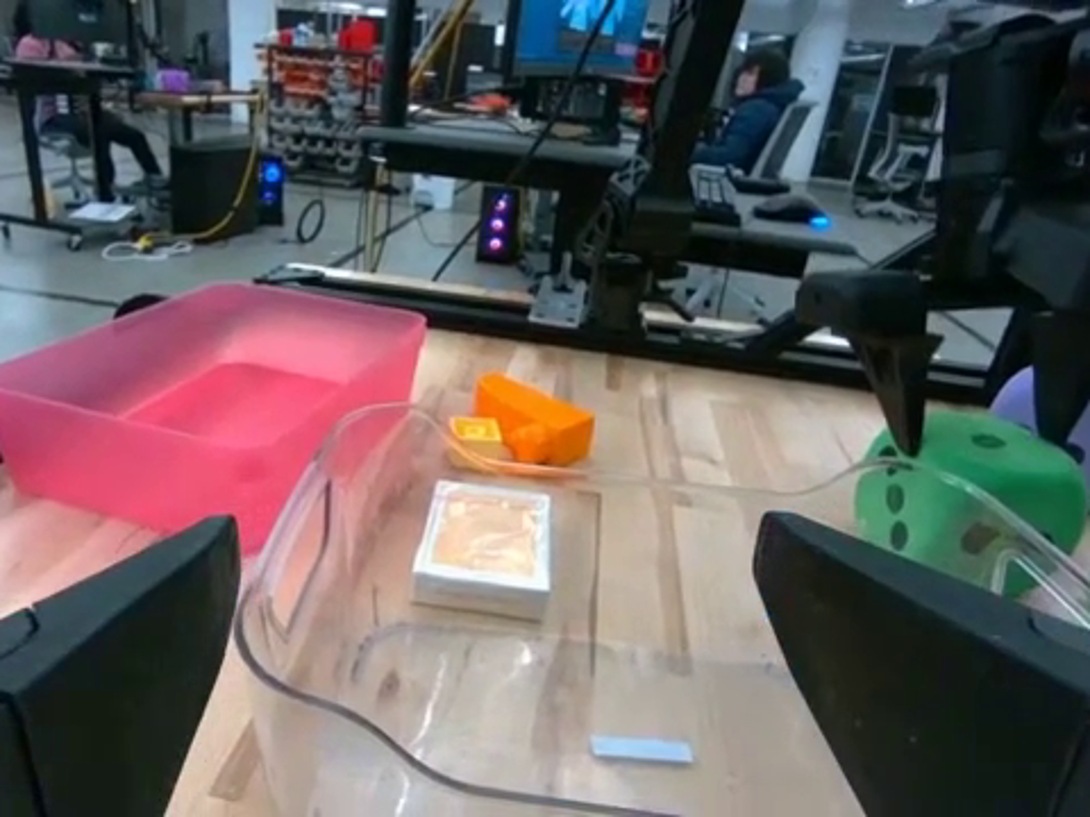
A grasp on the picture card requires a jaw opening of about 0.065 meters.
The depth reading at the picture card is 0.372 meters.
